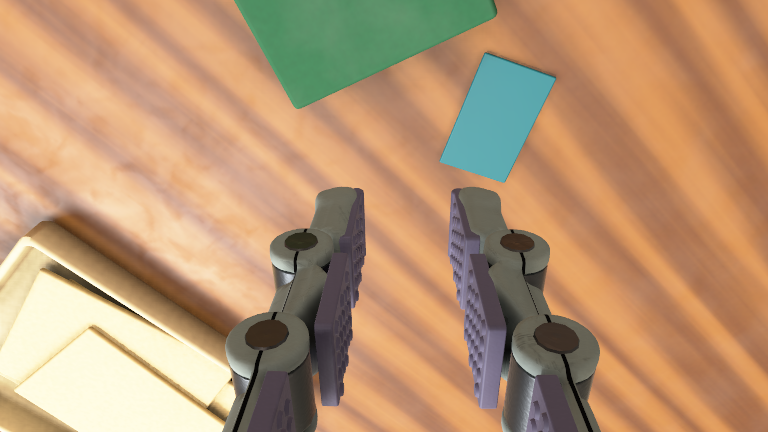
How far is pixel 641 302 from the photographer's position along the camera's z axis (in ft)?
1.668

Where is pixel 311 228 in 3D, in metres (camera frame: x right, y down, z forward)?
(-0.018, 0.003, 0.132)

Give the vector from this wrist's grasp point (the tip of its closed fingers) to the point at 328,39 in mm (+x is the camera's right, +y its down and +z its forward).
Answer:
(-42, -126, 204)

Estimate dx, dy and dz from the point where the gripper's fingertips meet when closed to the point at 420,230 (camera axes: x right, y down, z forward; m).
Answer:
(0.027, 0.003, 0.336)

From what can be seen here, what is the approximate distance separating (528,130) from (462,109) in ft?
0.186

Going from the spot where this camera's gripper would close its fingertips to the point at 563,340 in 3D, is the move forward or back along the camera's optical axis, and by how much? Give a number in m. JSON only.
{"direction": "back", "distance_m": 0.047}

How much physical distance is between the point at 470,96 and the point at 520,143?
0.058m

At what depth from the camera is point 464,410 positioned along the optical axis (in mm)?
588

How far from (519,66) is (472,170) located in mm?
91

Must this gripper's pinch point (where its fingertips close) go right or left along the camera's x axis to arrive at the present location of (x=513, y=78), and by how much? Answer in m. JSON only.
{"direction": "right", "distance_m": 0.093}

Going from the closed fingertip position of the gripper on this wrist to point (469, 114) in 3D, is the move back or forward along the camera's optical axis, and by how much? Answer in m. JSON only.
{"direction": "forward", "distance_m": 0.280}

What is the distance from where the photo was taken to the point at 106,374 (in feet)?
1.788

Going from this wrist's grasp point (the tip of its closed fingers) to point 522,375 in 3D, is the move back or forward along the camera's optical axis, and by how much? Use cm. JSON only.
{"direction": "back", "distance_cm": 4.7}

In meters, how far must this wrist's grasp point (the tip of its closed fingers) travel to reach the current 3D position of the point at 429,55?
0.294

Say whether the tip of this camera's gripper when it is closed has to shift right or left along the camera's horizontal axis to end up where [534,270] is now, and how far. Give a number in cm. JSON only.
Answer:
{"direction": "right", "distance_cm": 2.7}

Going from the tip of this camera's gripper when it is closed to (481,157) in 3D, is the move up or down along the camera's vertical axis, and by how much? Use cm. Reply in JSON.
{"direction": "up", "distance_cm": 5.9}

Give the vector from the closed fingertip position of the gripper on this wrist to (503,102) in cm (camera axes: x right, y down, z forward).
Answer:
(8.8, -10.0, 27.4)

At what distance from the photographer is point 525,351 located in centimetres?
9.1

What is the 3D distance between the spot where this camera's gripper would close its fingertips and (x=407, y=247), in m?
0.346

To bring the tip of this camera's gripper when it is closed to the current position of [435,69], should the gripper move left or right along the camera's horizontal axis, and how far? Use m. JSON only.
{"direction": "right", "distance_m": 0.033}
